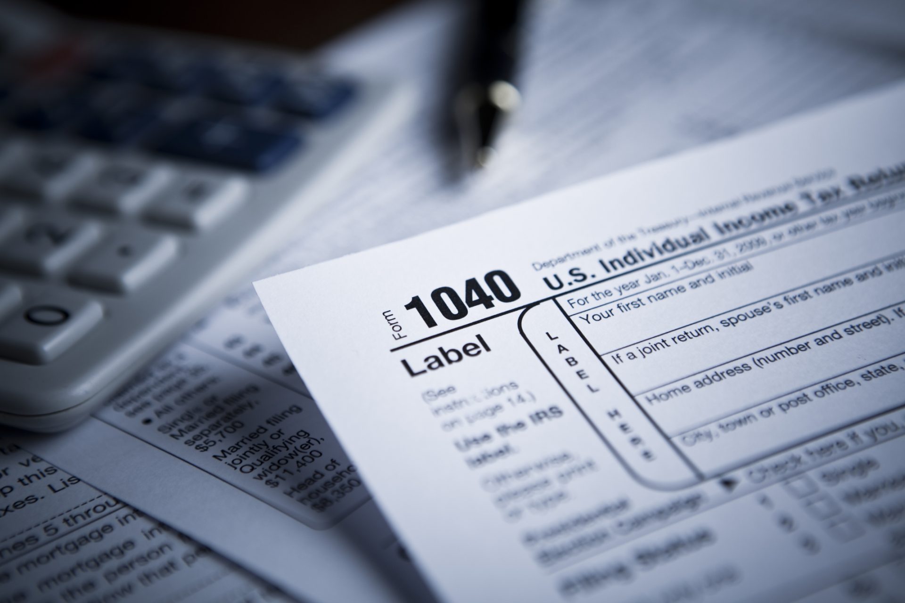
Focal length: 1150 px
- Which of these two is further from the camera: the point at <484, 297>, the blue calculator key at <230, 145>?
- It's the blue calculator key at <230, 145>.
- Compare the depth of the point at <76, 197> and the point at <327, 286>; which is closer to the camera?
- Closer: the point at <327, 286>
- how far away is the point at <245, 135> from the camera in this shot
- About 19.3cm from the camera.
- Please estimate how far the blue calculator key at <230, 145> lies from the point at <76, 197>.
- The distance is about 2.6cm.
